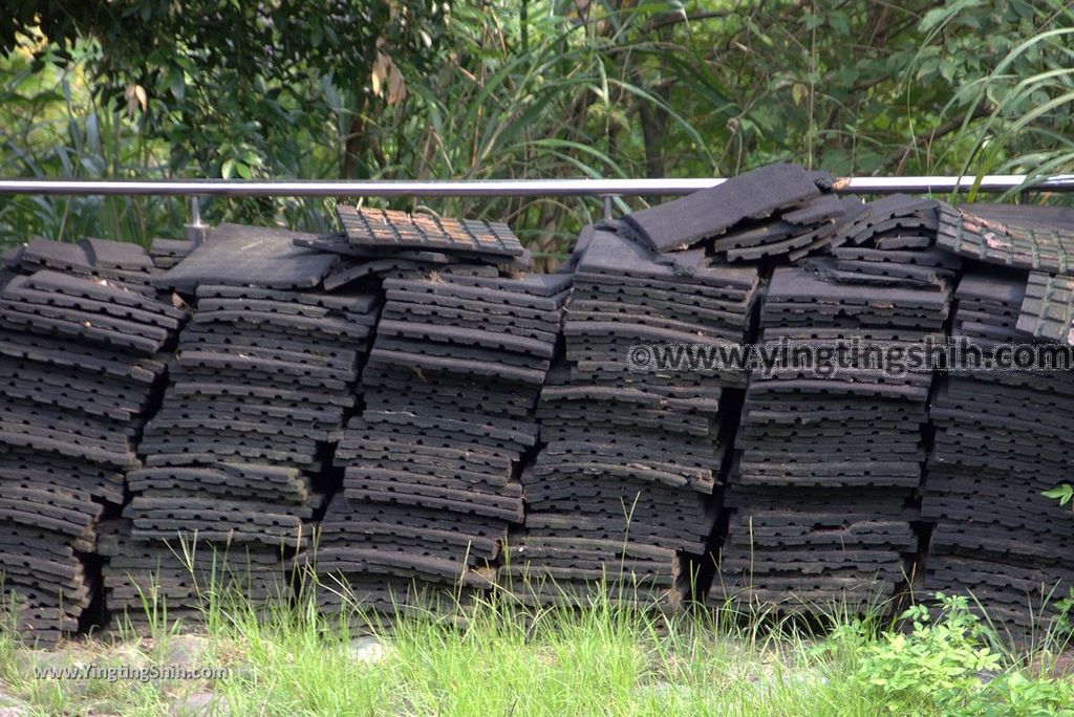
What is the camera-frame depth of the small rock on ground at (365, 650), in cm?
788.3
